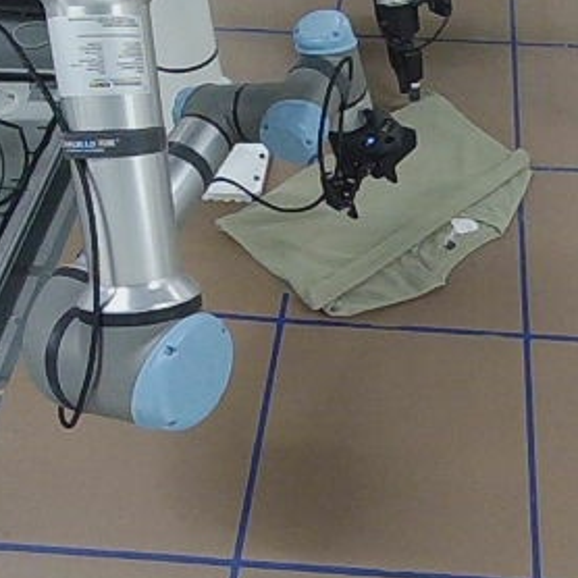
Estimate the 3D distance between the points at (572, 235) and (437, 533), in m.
0.613
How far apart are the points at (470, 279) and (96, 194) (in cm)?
75.3
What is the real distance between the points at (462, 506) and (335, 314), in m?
0.380
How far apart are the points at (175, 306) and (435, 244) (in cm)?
72.8
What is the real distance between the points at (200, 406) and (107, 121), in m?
0.273
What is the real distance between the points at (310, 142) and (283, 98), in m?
0.062
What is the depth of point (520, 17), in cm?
176.4
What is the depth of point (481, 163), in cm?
146.1
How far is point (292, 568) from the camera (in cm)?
101.7
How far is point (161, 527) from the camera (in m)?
1.051
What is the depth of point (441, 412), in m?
1.154
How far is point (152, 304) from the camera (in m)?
0.694
